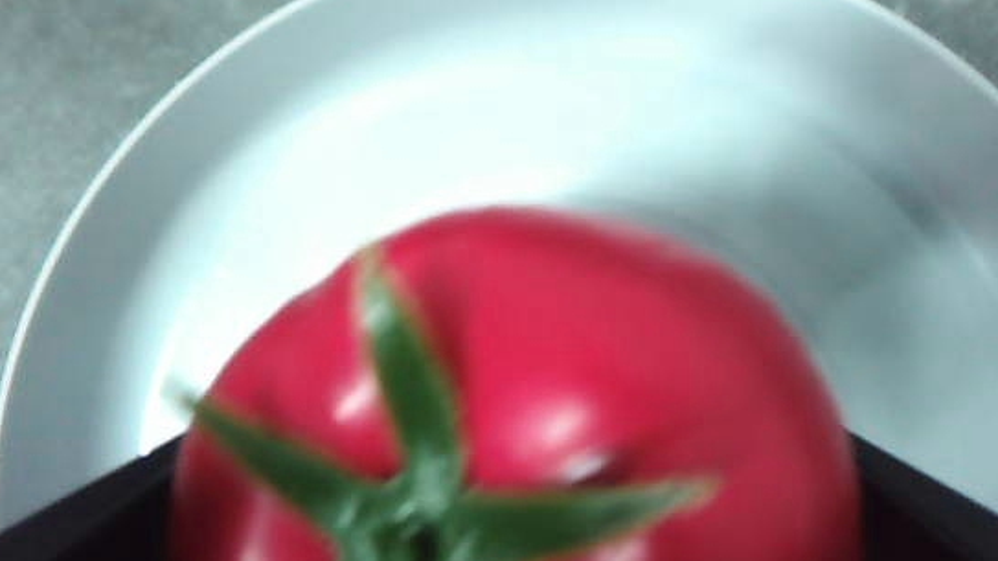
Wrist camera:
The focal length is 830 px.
> Bucketing x into two bins where bin 0 is the left half, which does the part of the plate at (704, 92) fall in, column 1 or column 0?
column 1
> Would turning the camera to the left make the plate at (704, 92) drift toward the edge of the frame?
yes
